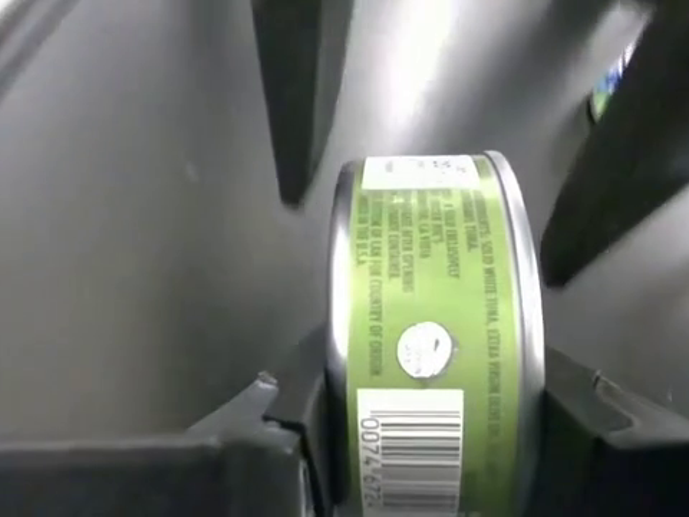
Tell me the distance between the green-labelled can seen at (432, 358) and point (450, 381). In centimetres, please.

0.4cm.

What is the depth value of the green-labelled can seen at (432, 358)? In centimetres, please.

7.0cm.

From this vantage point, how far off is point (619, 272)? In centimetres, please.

24.0cm.

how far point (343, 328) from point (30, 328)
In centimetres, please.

13.7cm.

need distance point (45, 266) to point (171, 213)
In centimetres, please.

4.8cm.

